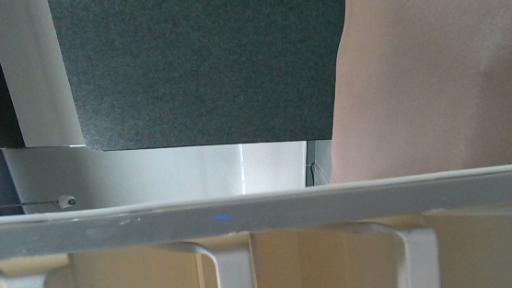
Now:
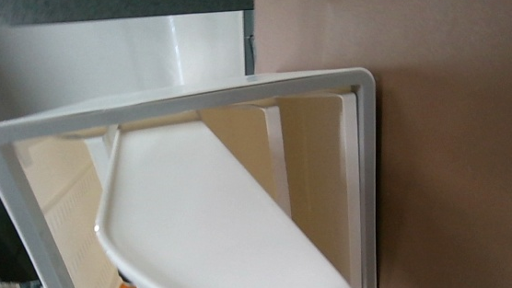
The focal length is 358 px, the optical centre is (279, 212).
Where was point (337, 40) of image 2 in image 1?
[495, 129]
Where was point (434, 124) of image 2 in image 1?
out of view
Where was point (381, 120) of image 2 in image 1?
out of view
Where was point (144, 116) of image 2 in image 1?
[141, 236]
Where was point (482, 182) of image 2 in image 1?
out of view
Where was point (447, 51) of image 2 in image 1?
out of view
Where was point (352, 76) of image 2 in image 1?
out of view
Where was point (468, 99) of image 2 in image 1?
out of view
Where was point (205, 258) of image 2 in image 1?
out of view
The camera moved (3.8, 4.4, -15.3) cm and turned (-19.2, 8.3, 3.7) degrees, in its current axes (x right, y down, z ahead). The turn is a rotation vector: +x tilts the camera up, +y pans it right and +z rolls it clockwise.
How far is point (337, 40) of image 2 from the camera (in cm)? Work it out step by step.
In image 1: (495, 129)
Lens distortion: small
Without the rotation = (495, 129) rotated by (19.2, -8.3, -3.7) degrees = (445, -15)
Parallax in x = 445 - 337 = 108 px
Pixels from centre = 445 - 279 = 166 px
Depth = (focal length × move right - pixels from centre × move ahead) / parallax = (358 × 3.8 - 166 × (-15.3)) / 108 = (1360.4 - (-2539.8)) / 108 = 3900.2 / 108 = 36.1 cm
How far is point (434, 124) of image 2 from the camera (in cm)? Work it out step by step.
In image 1: out of view, so can't triangulate
Depth ≈ 24.1 cm
